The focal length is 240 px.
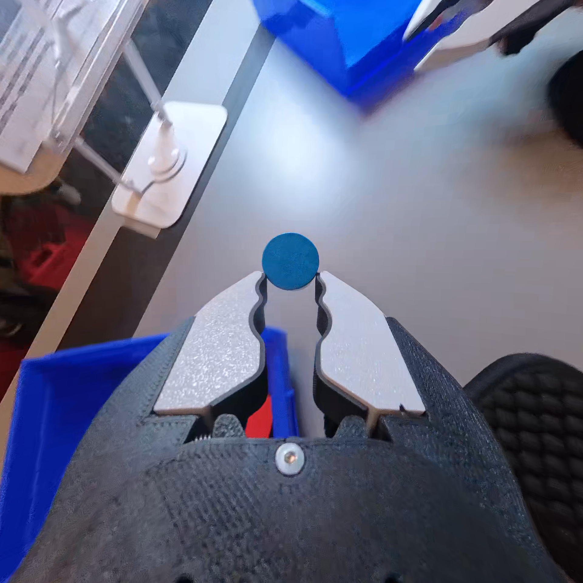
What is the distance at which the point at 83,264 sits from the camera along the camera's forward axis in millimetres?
436

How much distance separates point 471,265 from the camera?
10.32 inches

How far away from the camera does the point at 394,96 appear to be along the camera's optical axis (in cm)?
33.0

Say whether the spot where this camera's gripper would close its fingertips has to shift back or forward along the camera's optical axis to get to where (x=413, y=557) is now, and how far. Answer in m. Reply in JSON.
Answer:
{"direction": "back", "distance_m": 0.106}

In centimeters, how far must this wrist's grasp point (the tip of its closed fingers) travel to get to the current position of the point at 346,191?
22.7

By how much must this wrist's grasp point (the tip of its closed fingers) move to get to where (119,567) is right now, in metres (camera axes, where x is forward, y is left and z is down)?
(-0.107, 0.026, 0.051)

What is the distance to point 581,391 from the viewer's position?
202 millimetres

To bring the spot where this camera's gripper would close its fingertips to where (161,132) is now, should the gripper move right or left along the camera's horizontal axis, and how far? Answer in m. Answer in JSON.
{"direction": "left", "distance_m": 0.233}

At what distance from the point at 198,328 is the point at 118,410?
3.3cm

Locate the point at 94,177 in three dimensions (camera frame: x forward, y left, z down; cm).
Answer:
(163.5, 131.5, -76.2)

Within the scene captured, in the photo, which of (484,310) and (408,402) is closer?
(408,402)

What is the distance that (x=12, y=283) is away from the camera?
1514mm

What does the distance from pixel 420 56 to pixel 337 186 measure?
0.21 metres

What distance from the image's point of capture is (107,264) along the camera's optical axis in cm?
41.9

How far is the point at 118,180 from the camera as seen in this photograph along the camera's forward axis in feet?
1.26

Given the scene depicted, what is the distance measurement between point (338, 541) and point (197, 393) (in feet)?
0.15

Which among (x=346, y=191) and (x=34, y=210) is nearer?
(x=346, y=191)

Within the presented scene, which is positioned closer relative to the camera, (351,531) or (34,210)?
(351,531)

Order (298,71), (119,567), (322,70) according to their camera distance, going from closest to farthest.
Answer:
1. (119,567)
2. (322,70)
3. (298,71)

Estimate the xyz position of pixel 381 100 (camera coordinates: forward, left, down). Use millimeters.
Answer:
(335, -123, -261)

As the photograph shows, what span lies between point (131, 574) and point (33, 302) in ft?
7.22

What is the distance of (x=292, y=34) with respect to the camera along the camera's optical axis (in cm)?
35.7

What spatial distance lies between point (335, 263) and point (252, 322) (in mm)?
229

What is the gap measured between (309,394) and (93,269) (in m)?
0.42

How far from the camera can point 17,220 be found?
1348 millimetres

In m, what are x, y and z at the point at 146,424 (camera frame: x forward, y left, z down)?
(0.059, 0.035, 0.032)

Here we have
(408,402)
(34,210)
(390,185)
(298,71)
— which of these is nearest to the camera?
(408,402)
